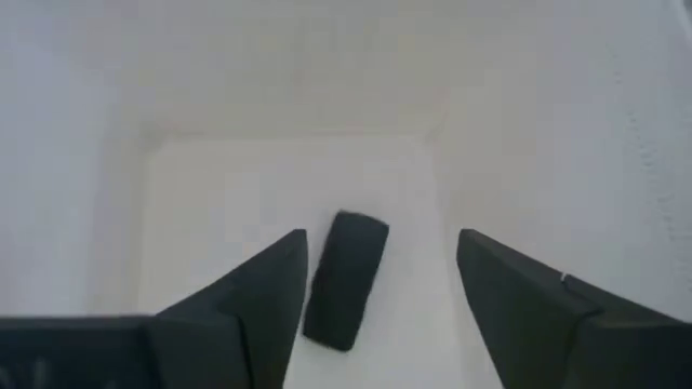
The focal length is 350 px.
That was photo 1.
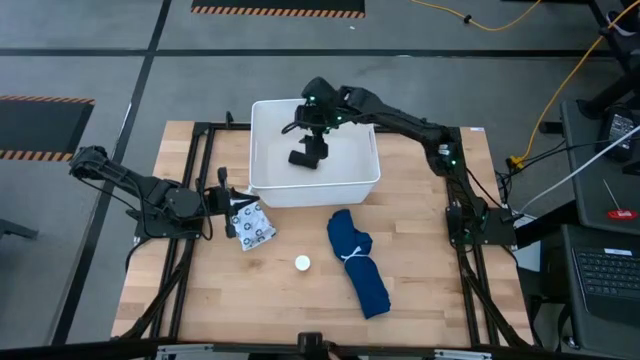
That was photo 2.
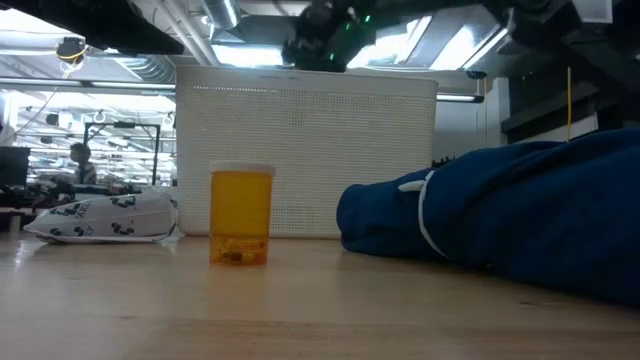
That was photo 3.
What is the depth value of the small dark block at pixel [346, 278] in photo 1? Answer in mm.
around 266 mm
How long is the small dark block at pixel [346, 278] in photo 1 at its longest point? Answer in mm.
around 101 mm
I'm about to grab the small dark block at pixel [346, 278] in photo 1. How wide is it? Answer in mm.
around 44 mm
